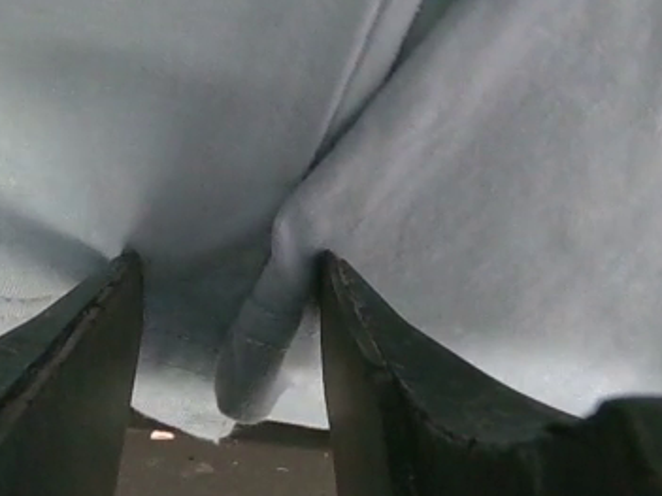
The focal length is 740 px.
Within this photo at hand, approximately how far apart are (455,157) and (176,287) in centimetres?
6.4

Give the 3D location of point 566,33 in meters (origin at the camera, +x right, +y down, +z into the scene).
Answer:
(0.044, -0.041, 0.141)

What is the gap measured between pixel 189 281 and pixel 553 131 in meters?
0.081

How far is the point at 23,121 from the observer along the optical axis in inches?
5.27

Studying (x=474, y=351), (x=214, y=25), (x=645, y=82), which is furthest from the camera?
(x=474, y=351)

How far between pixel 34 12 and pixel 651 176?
0.414 ft

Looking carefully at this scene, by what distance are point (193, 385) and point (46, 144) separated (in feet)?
0.213

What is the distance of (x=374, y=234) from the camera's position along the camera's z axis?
6.13 inches

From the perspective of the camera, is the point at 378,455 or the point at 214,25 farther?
the point at 214,25

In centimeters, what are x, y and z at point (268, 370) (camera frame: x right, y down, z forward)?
(-1.4, 2.7, 16.6)

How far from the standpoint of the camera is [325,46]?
133mm

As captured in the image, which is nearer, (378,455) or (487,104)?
(378,455)

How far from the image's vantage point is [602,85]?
14.8 cm

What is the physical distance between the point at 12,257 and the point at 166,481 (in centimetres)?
7.9

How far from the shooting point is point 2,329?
158mm

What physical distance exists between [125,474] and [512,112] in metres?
0.130

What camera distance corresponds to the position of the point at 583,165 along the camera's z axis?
156mm

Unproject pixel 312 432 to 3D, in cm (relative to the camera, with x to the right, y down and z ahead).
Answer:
(-0.5, 4.6, 19.1)

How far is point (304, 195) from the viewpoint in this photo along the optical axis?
0.147 meters

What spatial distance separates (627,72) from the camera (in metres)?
0.148

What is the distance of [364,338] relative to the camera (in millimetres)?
102

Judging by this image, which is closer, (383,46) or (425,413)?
(425,413)

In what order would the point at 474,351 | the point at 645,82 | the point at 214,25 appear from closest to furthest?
the point at 214,25 → the point at 645,82 → the point at 474,351
